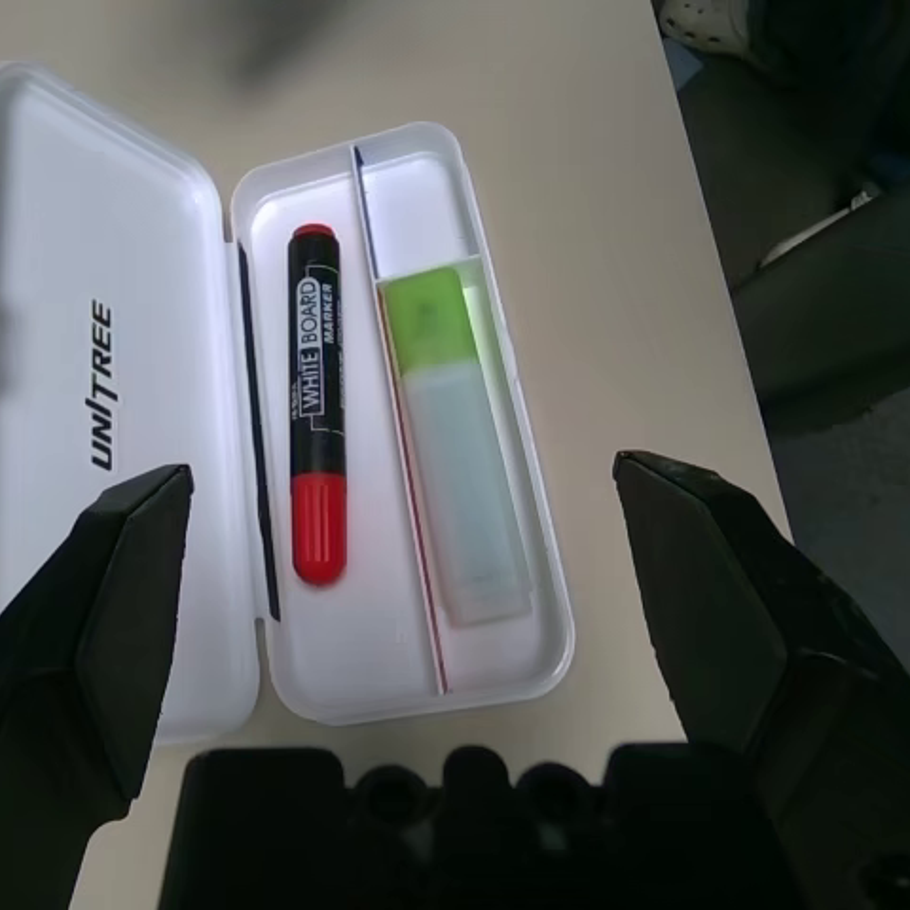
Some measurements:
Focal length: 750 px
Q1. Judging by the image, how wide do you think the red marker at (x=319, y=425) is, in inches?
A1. ~0.7 in

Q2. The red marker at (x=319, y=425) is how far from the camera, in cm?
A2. ~23.5 cm

